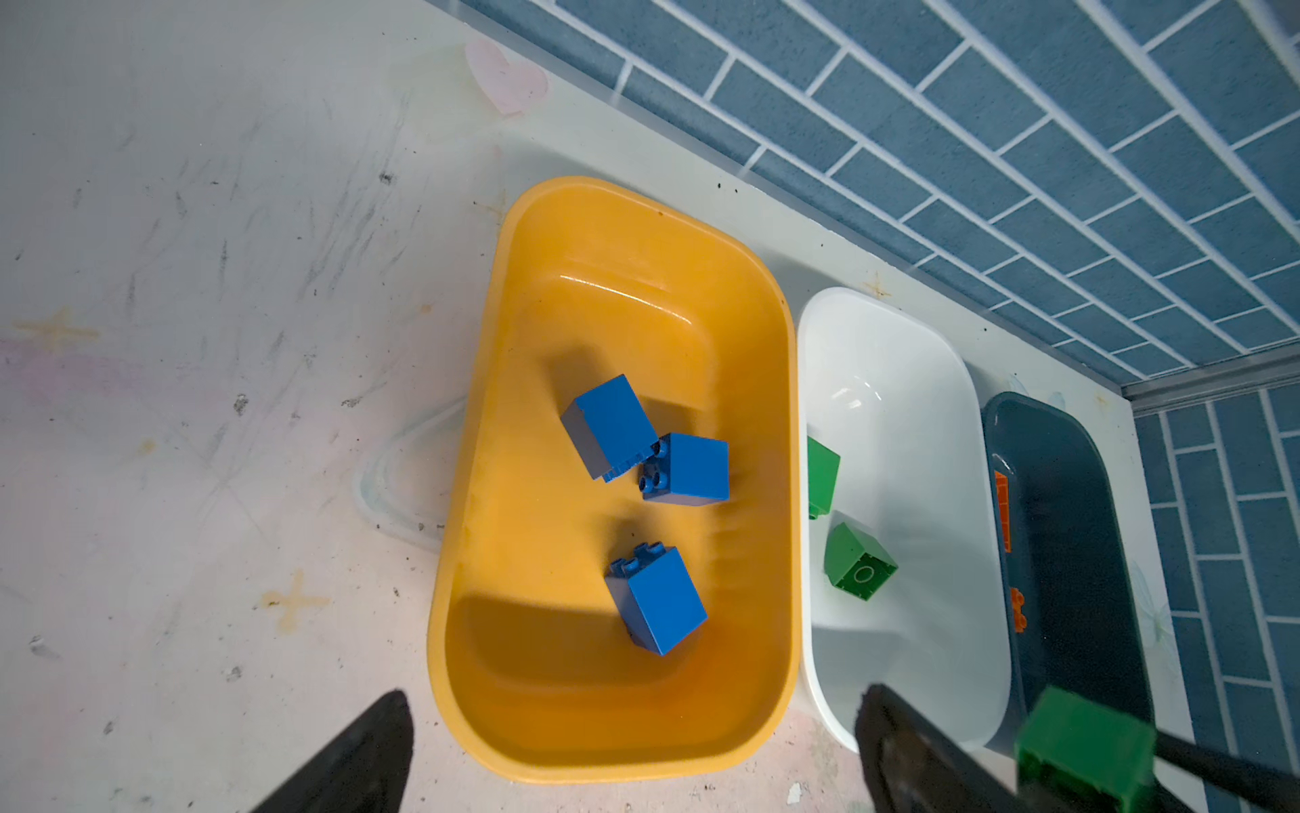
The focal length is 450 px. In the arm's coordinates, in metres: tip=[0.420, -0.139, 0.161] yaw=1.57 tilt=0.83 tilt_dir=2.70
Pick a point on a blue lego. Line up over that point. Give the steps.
Blue lego: pixel (652, 588)
Where the gripper would land: (499, 632)
Offset right in the image: about 0.066 m
Offset up in the image: about 0.018 m
Image right, in the arm's axes = (cos(yaw), sin(yaw)) = (cos(1.57), sin(1.57)) = (0.001, 1.000)
Image up, in the arm's axes = (-sin(yaw), cos(yaw)) = (-1.000, 0.001)
Move = offset right * image right + offset up * image up = 0.066 * (0.001, 1.000) + 0.018 * (-1.000, 0.001) = (-0.018, 0.066) m
Goal = tip + move = (0.420, -0.139) + (-0.018, 0.066) = (0.402, -0.073) m
Length of the move = sqrt((-0.018)^2 + 0.066^2) = 0.068 m
Lined up to begin with (within 0.02 m)? 0.068 >= 0.02, so no
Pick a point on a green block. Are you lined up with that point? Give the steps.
Green block: pixel (860, 566)
Where the gripper would land: (499, 632)
Offset right in the image: about 0.223 m
Offset up in the image: about 0.028 m
Image right, in the arm's axes = (cos(yaw), sin(yaw)) = (cos(1.57), sin(1.57)) = (0.001, 1.000)
Image up, in the arm's axes = (-sin(yaw), cos(yaw)) = (-1.000, 0.001)
Move = offset right * image right + offset up * image up = 0.223 * (0.001, 1.000) + 0.028 * (-1.000, 0.001) = (-0.028, 0.223) m
Goal = tip + move = (0.420, -0.139) + (-0.028, 0.223) = (0.392, 0.084) m
Length of the move = sqrt((-0.028)^2 + 0.223^2) = 0.225 m
Lined up (within 0.02 m)? 0.225 >= 0.02, so no
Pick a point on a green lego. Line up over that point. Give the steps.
Green lego: pixel (823, 461)
Where the gripper would land: (499, 632)
Offset right in the image: about 0.188 m
Offset up in the image: about 0.088 m
Image right, in the arm's axes = (cos(yaw), sin(yaw)) = (cos(1.57), sin(1.57)) = (0.001, 1.000)
Image up, in the arm's axes = (-sin(yaw), cos(yaw)) = (-1.000, 0.001)
Move = offset right * image right + offset up * image up = 0.188 * (0.001, 1.000) + 0.088 * (-1.000, 0.001) = (-0.088, 0.188) m
Goal = tip + move = (0.420, -0.139) + (-0.088, 0.188) = (0.332, 0.049) m
Length of the move = sqrt((-0.088)^2 + 0.188^2) = 0.208 m
Lined up to begin with (within 0.02 m)? 0.208 >= 0.02, so no
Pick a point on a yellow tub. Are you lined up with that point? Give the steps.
Yellow tub: pixel (625, 289)
Where the gripper would land: (499, 632)
Offset right in the image: about 0.062 m
Offset up in the image: about 0.185 m
Image right, in the arm's axes = (cos(yaw), sin(yaw)) = (cos(1.57), sin(1.57)) = (0.001, 1.000)
Image up, in the arm's axes = (-sin(yaw), cos(yaw)) = (-1.000, 0.001)
Move = offset right * image right + offset up * image up = 0.062 * (0.001, 1.000) + 0.185 * (-1.000, 0.001) = (-0.185, 0.062) m
Goal = tip + move = (0.420, -0.139) + (-0.185, 0.062) = (0.235, -0.077) m
Length of the move = sqrt((-0.185)^2 + 0.062^2) = 0.195 m
Lined up (within 0.02 m)? 0.195 >= 0.02, so no
